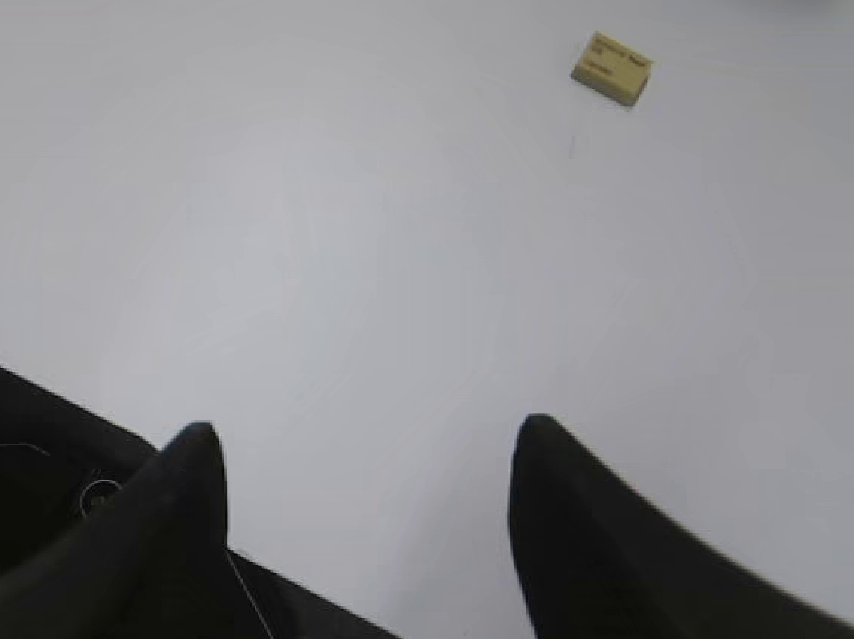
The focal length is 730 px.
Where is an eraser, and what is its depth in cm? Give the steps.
Position in the image: (610, 67)
Opposite edges: (584, 54), (643, 86)
Apparent span = √((643 - 584)² + (86 - 54)²) = 67 px
Actual span ≈ 3.1 cm
Depth = focal length · actual span / apparent span = 730 · 3.1 / 67 = 33.8 cm
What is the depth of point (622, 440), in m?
0.320
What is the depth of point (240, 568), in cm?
88.8
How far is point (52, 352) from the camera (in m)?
0.317
